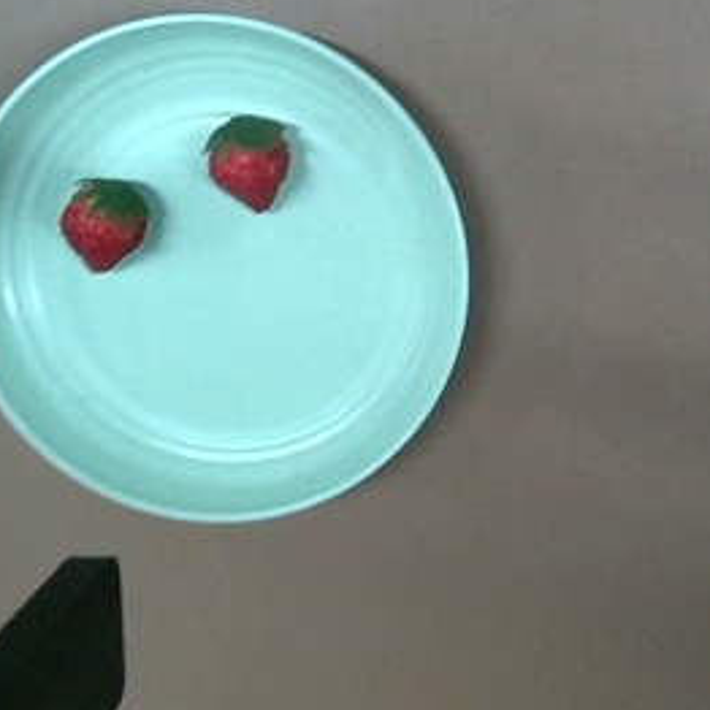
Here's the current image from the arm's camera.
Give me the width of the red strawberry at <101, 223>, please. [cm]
3.1 cm
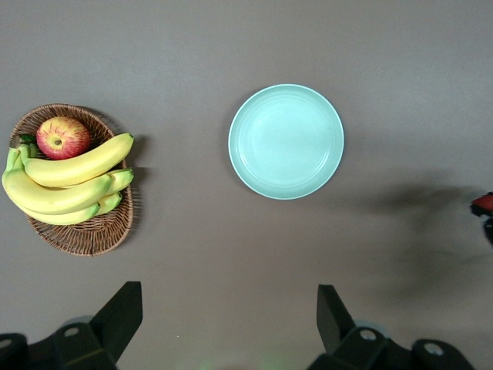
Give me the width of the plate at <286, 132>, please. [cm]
19.9 cm
